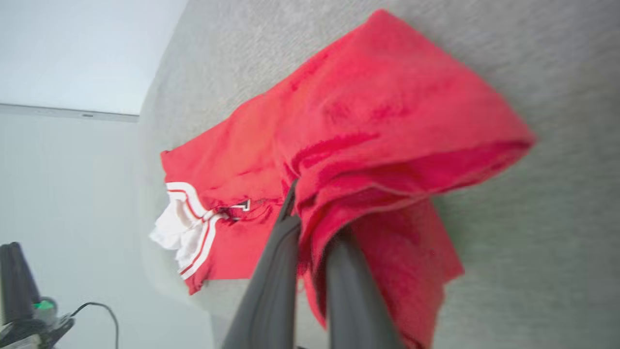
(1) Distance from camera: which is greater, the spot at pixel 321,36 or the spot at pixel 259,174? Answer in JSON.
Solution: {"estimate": "spot at pixel 259,174"}
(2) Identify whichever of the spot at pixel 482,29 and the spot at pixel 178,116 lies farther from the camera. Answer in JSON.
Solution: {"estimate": "spot at pixel 178,116"}
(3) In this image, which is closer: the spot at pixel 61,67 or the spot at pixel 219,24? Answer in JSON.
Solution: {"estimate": "spot at pixel 219,24"}
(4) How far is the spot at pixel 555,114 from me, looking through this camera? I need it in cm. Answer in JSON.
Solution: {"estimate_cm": 8.7}
